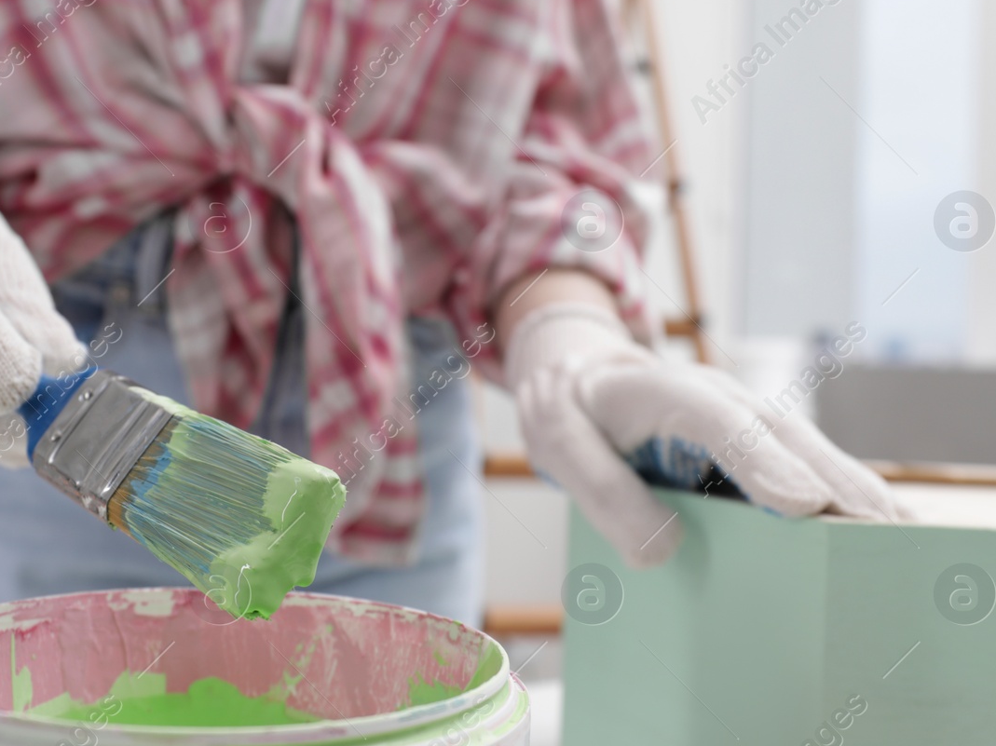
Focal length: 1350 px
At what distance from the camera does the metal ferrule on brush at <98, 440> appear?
Close to 18.2in.
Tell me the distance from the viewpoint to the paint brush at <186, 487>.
I'd say 17.4in.
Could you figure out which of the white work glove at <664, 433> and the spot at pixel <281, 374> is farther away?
The spot at pixel <281, 374> is deeper.
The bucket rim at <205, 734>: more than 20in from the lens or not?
no
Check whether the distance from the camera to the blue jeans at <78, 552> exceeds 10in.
yes
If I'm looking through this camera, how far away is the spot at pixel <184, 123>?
28.1in from the camera.
